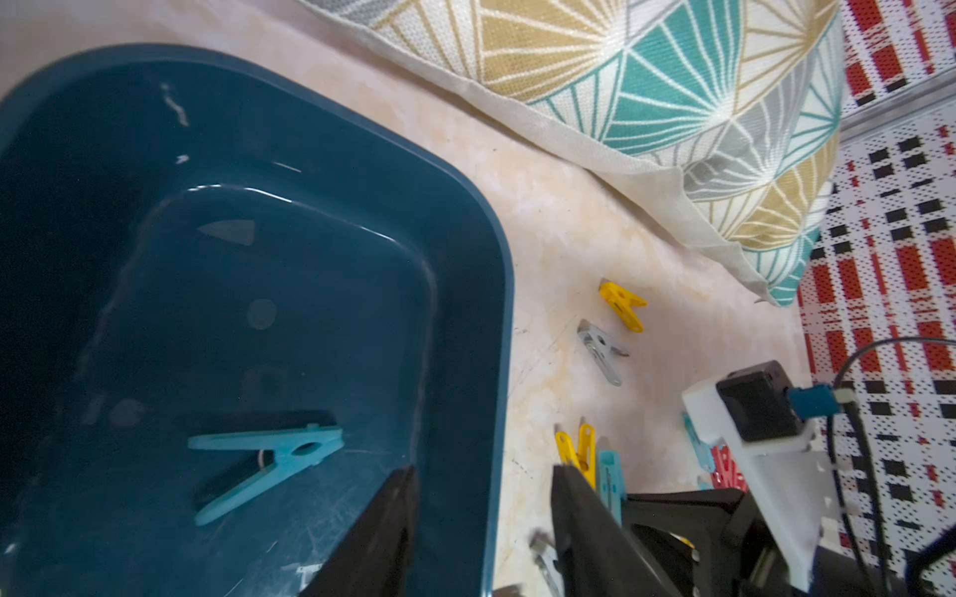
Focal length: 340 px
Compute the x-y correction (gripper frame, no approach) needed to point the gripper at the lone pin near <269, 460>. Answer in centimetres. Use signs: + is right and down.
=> -9.3, 3.8
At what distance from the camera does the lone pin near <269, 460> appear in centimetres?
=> 14.6
